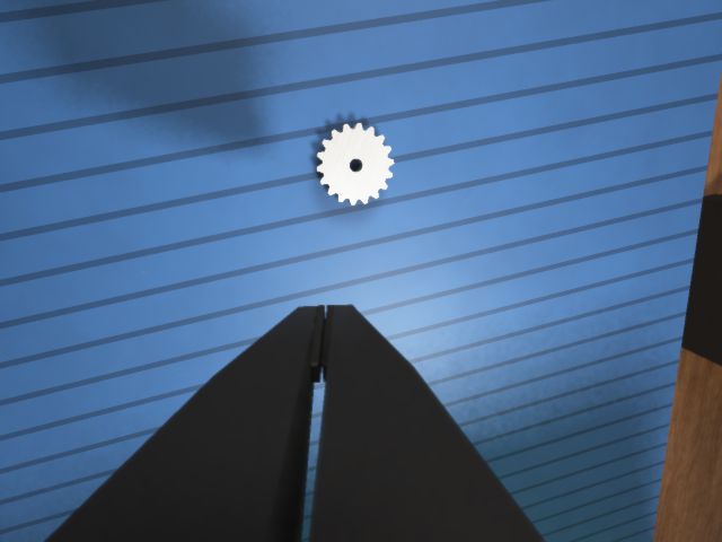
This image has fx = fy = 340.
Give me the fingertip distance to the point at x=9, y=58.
The gap is 192 millimeters.
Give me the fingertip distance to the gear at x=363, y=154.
The gap is 106 millimeters.
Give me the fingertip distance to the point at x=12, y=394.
The gap is 220 millimeters.
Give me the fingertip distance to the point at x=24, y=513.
The gap is 279 millimeters.
